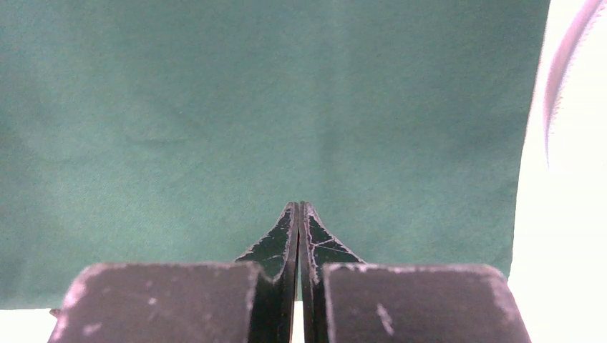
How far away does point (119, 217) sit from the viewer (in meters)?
0.215

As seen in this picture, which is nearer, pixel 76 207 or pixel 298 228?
pixel 298 228

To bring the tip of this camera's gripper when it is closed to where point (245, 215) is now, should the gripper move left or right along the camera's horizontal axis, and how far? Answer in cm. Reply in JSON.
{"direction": "left", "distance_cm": 3.6}

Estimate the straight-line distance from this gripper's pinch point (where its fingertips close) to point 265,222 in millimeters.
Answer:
66

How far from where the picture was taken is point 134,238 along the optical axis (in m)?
0.221

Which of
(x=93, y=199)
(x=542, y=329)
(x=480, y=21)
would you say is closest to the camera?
(x=480, y=21)

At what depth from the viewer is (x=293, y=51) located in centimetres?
16.5

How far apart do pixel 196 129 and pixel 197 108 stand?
0.043 ft

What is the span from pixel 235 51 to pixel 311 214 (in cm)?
10.2

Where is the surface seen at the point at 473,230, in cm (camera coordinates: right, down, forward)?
(11.2, 3.8, 20.2)

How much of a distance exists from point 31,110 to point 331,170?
0.187 m

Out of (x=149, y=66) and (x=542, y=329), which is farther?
(x=542, y=329)

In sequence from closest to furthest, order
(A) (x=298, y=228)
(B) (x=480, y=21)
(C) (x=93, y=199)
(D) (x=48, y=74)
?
1. (A) (x=298, y=228)
2. (B) (x=480, y=21)
3. (D) (x=48, y=74)
4. (C) (x=93, y=199)

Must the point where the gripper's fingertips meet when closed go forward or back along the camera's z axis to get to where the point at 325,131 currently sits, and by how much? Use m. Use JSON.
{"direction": "forward", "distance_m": 0.032}

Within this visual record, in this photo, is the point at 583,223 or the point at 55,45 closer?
the point at 55,45

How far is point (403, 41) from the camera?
0.524 ft

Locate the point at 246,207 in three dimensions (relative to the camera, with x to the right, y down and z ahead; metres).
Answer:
(-0.037, 0.023, 0.205)

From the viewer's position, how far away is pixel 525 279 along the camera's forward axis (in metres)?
0.217

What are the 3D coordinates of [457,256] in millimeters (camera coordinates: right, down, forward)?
(106, 57, 210)

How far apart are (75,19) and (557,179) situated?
0.290 metres

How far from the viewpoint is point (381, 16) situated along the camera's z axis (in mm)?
156

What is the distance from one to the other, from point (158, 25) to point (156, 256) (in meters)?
0.156

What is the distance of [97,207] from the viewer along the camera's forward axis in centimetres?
21.3

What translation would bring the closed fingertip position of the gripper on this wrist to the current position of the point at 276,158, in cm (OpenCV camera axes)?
(-1.4, -2.6, 4.0)

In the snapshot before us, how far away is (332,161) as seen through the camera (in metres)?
0.188

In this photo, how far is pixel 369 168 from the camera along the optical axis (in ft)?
0.620
